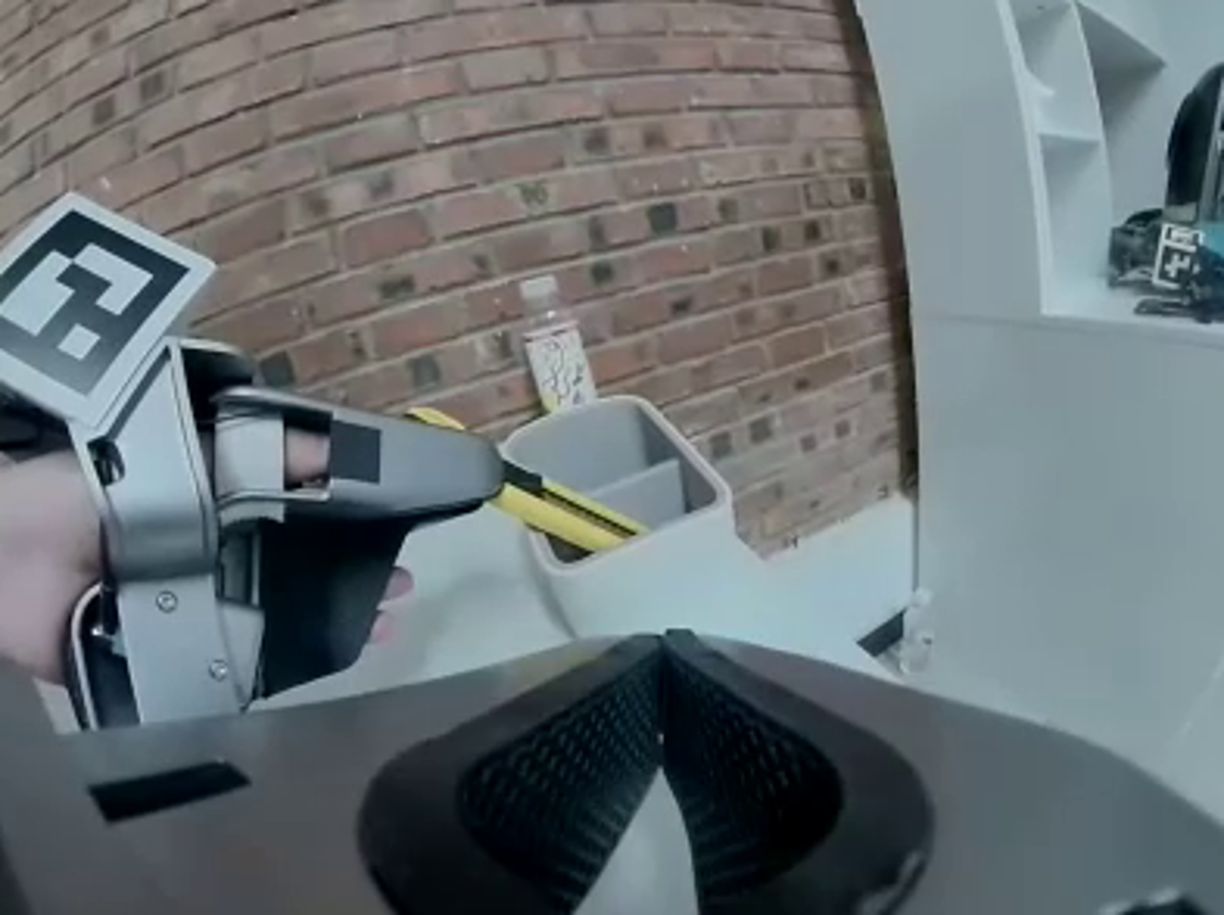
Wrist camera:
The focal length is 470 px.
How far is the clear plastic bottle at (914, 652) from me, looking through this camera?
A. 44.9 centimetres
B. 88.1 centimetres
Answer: B
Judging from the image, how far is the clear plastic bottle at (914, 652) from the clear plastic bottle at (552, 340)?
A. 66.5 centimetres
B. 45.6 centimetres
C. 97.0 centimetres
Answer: C
